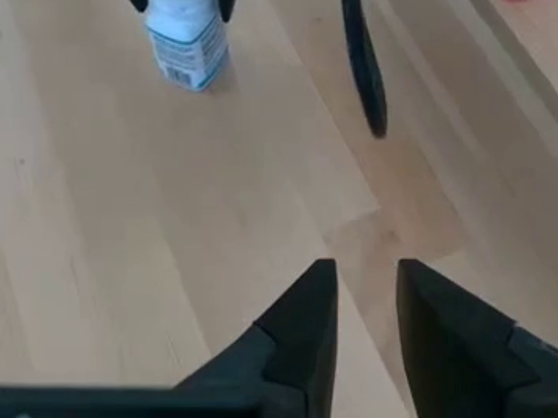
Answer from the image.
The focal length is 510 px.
**Question:** From the viewpoint of someone looking out from the camera, is the bottle near (184, 25) on their right or left?
(1) right (2) left
**Answer:** 2

**Question:** If the camera image were accidentally flipped horizontally twice, which side of the gripper would the bottle near (184, 25) be on, left or right?
(1) right (2) left
**Answer:** 2

